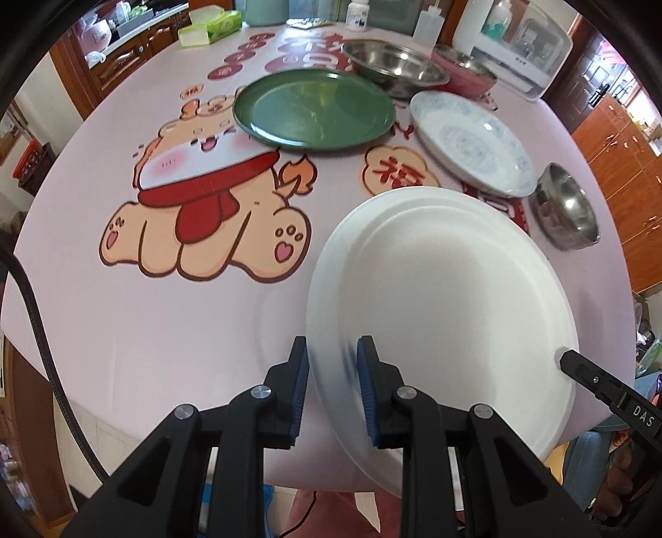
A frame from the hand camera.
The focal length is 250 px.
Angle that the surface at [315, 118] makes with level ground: 1°
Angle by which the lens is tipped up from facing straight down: 21°
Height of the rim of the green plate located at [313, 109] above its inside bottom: 0.5 inches
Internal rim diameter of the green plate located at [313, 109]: 6.3 inches
